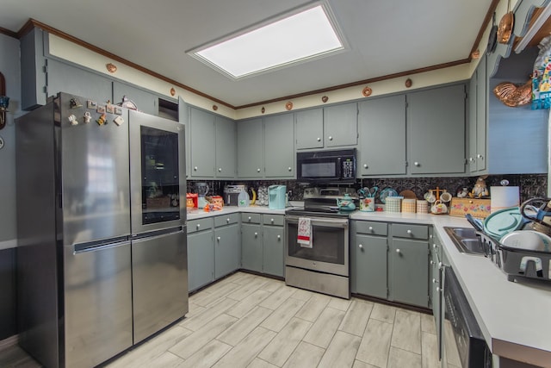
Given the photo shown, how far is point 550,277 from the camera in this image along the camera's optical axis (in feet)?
2.83

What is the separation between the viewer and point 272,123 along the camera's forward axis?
3510 millimetres

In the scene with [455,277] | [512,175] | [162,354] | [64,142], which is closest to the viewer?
[455,277]

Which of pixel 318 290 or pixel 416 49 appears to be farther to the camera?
pixel 318 290

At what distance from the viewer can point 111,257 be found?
1.70 m

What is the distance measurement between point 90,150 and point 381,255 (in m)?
2.61

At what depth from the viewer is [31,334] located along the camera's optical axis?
1749 millimetres

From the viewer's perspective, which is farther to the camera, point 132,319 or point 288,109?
point 288,109

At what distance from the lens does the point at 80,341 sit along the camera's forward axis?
1.55 m

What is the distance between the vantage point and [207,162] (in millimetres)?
3256

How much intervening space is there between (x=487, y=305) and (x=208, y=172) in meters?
3.00

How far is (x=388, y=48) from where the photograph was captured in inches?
85.4

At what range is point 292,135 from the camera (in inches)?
132

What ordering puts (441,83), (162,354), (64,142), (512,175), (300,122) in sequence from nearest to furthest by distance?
(64,142) → (162,354) → (512,175) → (441,83) → (300,122)

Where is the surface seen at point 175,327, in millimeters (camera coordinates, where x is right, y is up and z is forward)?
(-871, -1248, 2123)

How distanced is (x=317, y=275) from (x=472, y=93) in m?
2.33

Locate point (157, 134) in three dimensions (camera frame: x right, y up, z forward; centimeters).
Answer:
(-98, 41, 203)

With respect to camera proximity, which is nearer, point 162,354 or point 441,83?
point 162,354

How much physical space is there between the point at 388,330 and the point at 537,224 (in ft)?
4.61

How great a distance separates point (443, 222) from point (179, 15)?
2.62 m

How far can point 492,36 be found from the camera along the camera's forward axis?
5.20 ft

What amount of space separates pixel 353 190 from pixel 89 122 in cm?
269

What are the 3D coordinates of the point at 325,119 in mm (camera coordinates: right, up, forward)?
(642, 822, 3115)
